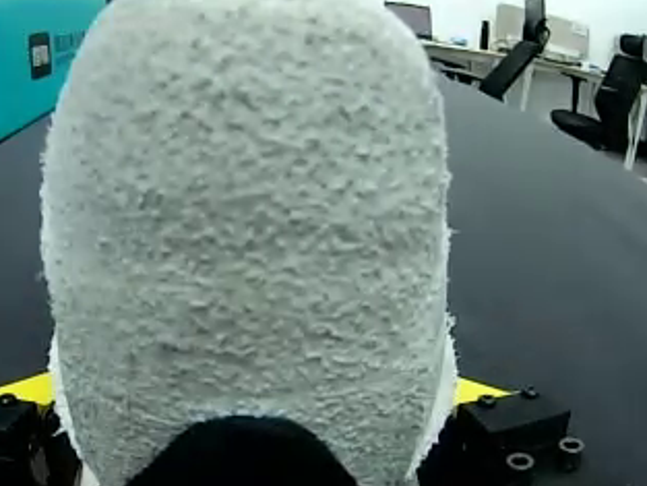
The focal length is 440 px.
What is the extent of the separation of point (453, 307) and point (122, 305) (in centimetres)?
16.5

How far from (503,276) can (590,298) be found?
5.3 centimetres

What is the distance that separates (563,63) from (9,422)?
3794 millimetres

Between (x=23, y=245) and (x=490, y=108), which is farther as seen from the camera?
(x=490, y=108)

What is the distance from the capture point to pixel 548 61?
290.0cm

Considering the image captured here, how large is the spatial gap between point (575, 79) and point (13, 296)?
11.656ft

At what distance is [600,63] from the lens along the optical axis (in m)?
3.329

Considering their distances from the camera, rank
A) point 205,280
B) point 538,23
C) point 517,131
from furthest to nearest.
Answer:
point 538,23
point 517,131
point 205,280

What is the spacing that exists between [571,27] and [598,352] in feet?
13.675

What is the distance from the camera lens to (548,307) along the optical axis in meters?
0.195

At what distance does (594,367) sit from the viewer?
0.158m

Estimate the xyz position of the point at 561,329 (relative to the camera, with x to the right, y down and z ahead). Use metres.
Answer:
(0.112, 0.042, 0.180)

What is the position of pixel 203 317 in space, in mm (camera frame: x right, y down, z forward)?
(-15, 10, 54)

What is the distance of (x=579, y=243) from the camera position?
0.256 metres

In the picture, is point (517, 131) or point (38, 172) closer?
point (38, 172)

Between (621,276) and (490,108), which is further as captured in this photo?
(490,108)

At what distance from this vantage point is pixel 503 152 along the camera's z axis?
1.366 ft

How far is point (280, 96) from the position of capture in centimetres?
4.9

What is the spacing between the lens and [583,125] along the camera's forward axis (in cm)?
246.8

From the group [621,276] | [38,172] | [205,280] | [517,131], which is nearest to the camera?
[205,280]

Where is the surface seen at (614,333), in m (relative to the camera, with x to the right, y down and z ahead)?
(0.145, 0.047, 0.177)

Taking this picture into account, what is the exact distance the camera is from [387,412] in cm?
6.4

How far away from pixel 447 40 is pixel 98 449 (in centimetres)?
333.8
